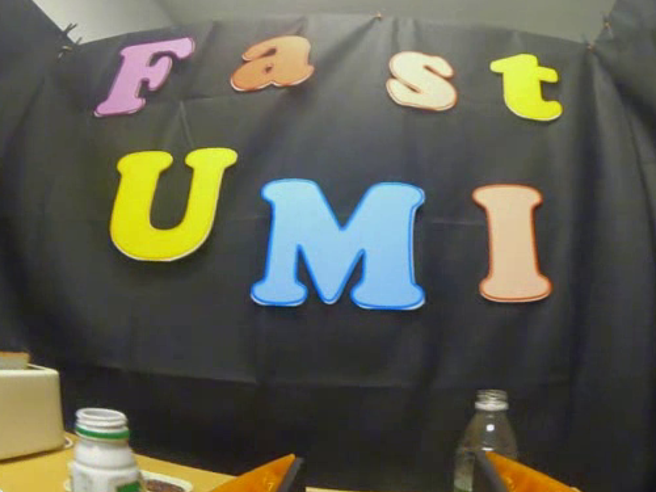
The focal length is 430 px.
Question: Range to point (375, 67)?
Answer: 996 millimetres

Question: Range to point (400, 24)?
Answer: 1043 millimetres

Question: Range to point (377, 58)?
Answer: 1005 millimetres

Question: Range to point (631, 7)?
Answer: 662 millimetres

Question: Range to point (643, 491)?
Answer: 495 millimetres

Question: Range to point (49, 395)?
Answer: 621 millimetres

